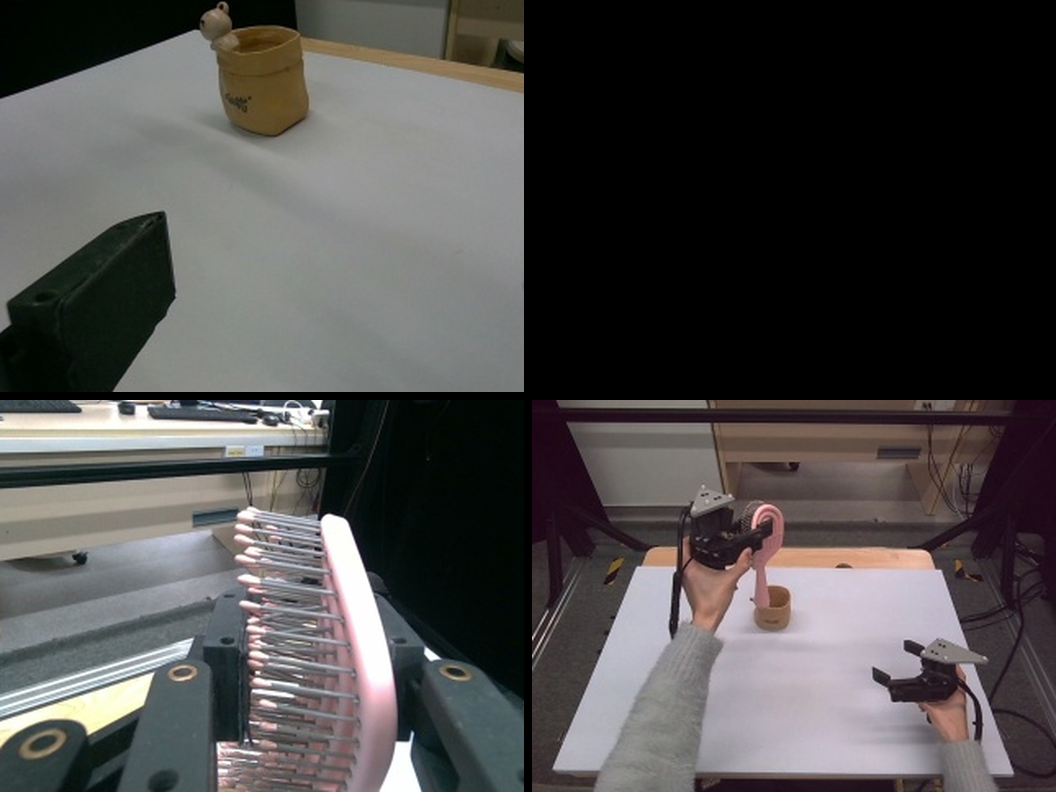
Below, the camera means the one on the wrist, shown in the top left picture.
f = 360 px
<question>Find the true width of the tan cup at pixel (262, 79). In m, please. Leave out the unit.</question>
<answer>0.075</answer>
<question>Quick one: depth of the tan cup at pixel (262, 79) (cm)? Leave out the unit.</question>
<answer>30.0</answer>
